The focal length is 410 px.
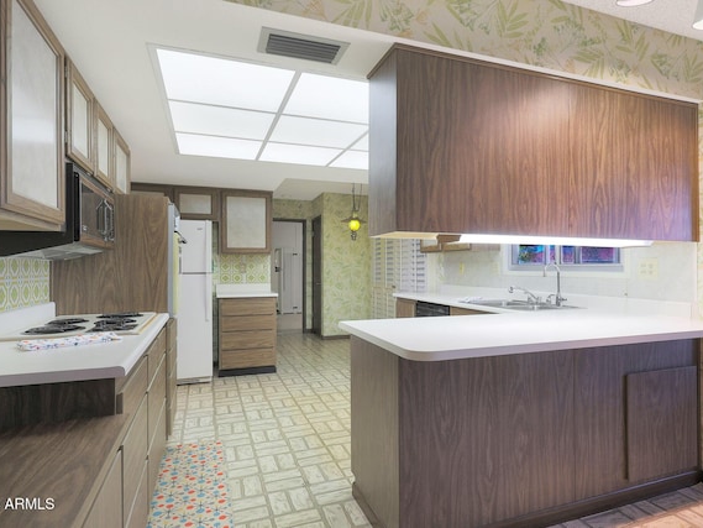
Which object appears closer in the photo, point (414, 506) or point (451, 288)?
point (414, 506)

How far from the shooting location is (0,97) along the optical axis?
1274mm

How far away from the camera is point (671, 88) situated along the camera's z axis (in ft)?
7.23

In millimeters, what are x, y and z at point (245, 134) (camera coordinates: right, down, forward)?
(-832, -1018, 3253)

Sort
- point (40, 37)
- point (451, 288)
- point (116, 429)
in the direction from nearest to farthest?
point (116, 429) → point (40, 37) → point (451, 288)

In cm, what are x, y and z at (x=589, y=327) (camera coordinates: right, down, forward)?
(122, 32, 208)

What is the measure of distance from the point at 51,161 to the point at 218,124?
57.8 inches

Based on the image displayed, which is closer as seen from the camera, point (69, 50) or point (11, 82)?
point (11, 82)

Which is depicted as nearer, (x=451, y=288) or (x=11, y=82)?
(x=11, y=82)

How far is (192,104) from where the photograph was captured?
106 inches

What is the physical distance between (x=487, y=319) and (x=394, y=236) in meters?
0.82

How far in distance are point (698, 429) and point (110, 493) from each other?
112 inches

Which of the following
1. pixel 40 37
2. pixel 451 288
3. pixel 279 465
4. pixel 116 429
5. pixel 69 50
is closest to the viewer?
pixel 116 429

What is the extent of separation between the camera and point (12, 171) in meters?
1.35

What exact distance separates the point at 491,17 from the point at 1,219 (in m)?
2.09

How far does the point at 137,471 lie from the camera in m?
1.64

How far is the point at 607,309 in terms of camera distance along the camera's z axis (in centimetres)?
289

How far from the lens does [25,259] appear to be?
90.8 inches

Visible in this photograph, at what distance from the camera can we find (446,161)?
1805 mm

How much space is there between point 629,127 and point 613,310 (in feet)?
4.25

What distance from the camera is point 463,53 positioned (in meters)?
1.80

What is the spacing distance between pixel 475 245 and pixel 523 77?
2.39 m

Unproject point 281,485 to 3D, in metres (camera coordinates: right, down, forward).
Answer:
(-0.39, 1.24, 2.32)
